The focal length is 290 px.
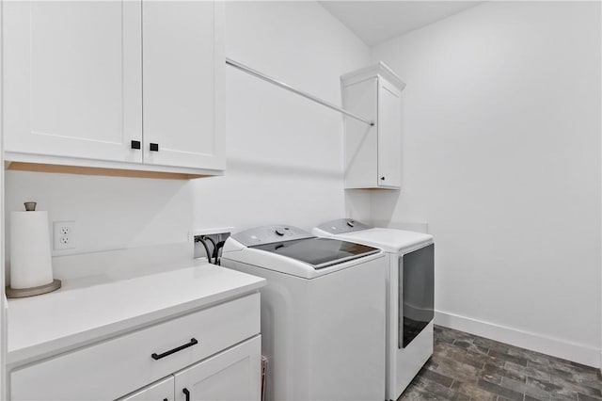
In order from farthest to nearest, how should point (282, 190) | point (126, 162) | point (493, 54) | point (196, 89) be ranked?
point (493, 54) → point (282, 190) → point (196, 89) → point (126, 162)

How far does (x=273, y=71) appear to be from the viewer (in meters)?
2.08

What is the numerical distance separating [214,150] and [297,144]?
1047mm

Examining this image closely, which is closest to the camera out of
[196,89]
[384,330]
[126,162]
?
[126,162]

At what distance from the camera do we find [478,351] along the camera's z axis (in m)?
2.34

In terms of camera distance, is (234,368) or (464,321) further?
(464,321)

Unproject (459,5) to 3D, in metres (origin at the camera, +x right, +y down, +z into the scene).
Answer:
(1.44, -1.77, 2.62)

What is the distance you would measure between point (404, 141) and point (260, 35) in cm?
181

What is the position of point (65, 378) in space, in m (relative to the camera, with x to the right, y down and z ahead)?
(-0.59, 0.45, 0.73)

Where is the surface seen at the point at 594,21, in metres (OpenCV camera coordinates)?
(2.17, -1.32, 2.14)

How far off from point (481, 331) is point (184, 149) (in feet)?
9.40

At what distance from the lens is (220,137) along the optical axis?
134 cm

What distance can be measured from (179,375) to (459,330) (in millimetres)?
2658

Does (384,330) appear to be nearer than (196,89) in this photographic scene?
No

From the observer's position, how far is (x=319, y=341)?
50.8 inches

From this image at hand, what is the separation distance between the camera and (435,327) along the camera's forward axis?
2807 mm

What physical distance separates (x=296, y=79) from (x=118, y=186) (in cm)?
154

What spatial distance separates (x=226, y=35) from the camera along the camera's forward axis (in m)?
1.75

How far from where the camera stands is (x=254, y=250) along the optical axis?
151 centimetres

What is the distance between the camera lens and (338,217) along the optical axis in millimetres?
2711

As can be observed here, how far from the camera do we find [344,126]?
279cm

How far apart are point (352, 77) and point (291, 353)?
238 centimetres
